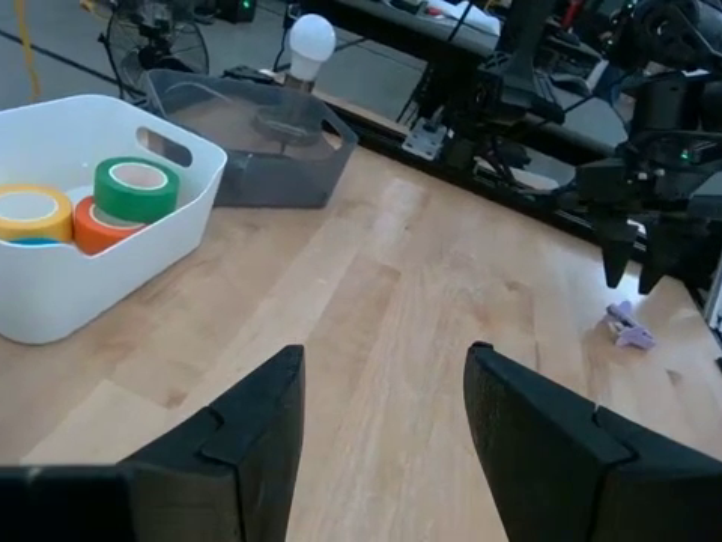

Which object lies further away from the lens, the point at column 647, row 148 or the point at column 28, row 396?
The point at column 647, row 148.
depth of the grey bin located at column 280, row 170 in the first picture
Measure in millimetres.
467 mm.
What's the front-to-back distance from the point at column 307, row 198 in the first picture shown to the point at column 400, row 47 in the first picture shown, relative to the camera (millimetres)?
456 mm.
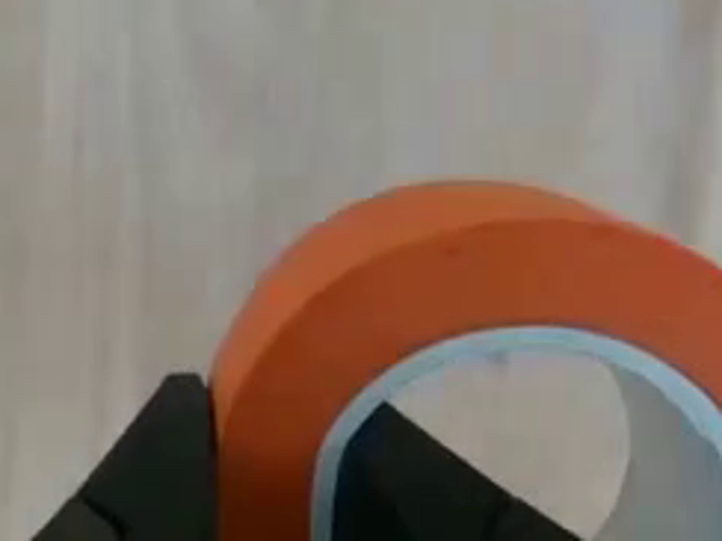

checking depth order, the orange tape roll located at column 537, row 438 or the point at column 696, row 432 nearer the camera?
The point at column 696, row 432.
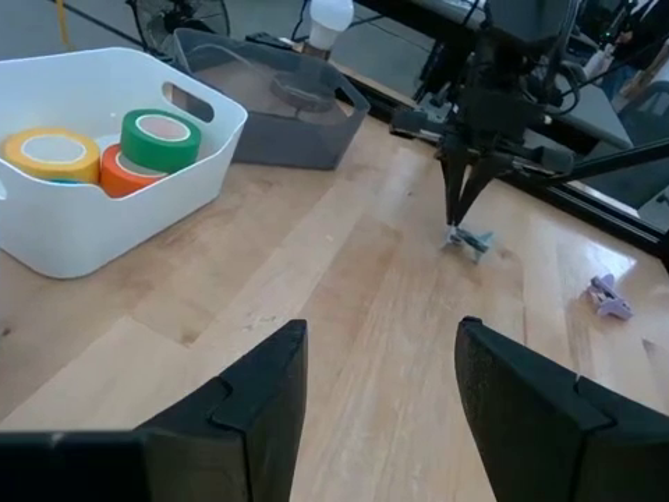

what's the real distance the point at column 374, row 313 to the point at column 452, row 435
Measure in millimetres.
109 mm.
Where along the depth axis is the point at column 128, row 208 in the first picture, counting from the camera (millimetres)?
343 mm.
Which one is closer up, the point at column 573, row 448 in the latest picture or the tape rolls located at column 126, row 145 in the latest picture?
The point at column 573, row 448 in the latest picture.
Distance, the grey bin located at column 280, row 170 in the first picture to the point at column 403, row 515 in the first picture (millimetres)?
320 mm.
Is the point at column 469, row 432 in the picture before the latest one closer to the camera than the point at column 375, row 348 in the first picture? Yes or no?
Yes.
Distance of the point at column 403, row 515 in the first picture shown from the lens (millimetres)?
273 mm.
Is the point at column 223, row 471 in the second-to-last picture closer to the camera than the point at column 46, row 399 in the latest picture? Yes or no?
Yes.
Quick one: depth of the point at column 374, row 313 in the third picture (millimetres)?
364 mm.
